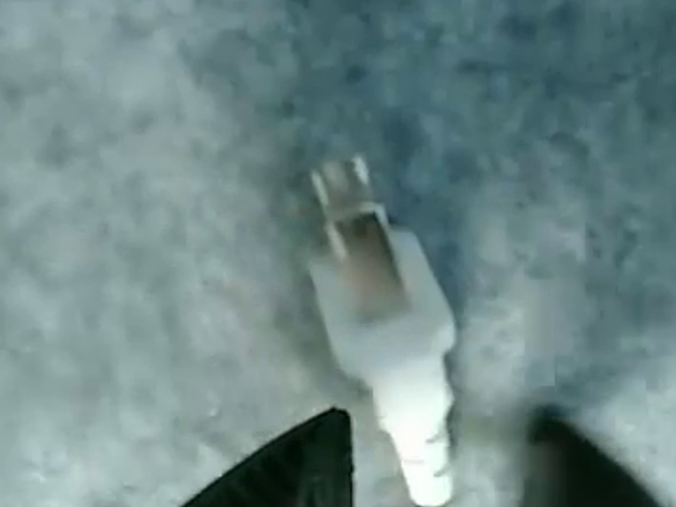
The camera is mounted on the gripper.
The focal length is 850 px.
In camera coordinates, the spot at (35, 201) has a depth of 11.9 cm.
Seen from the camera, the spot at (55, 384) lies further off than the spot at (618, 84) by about 2.5 cm.
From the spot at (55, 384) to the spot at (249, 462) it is 3.8 cm.
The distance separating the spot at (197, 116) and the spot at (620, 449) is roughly 8.0 cm.
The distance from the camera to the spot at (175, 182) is 11.6 cm.
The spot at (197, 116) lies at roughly 11.2 cm from the camera.
